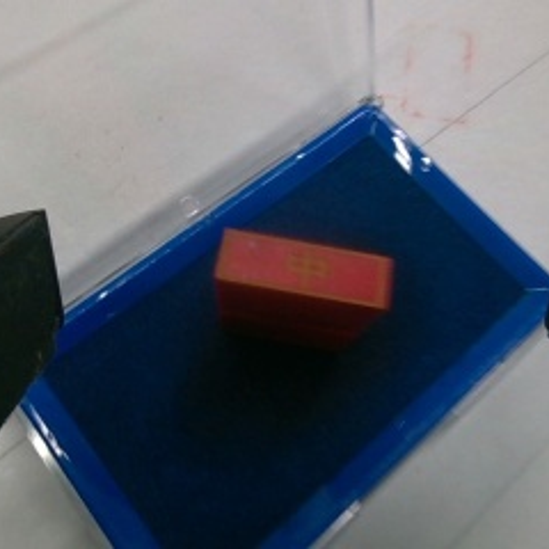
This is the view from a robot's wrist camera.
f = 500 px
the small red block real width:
3.7 cm.
